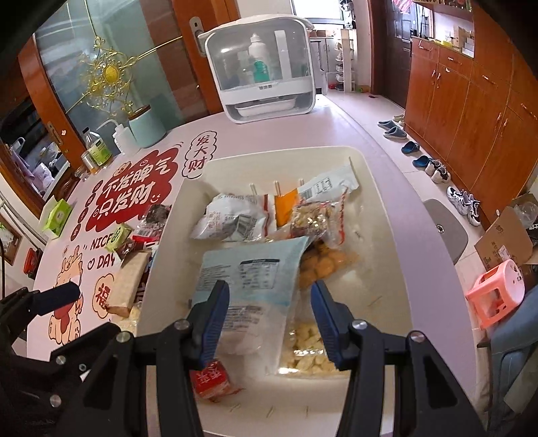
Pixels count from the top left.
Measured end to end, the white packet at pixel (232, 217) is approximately 10 centimetres.
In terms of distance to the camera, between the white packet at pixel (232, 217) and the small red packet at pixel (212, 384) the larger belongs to the white packet.
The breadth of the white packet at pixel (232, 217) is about 6 centimetres.
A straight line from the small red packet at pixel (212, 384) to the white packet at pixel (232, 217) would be 20 centimetres long.
